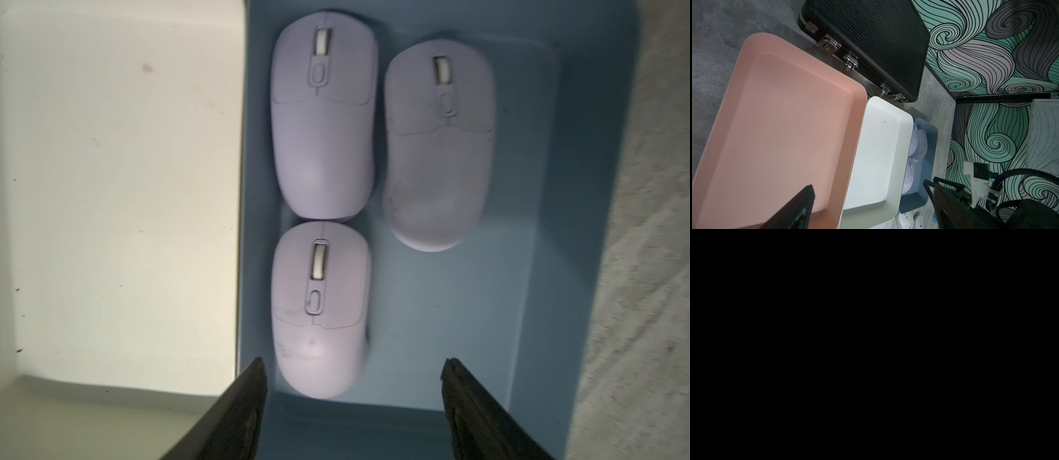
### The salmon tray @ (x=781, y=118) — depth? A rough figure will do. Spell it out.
twenty centimetres

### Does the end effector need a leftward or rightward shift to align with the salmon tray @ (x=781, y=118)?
left

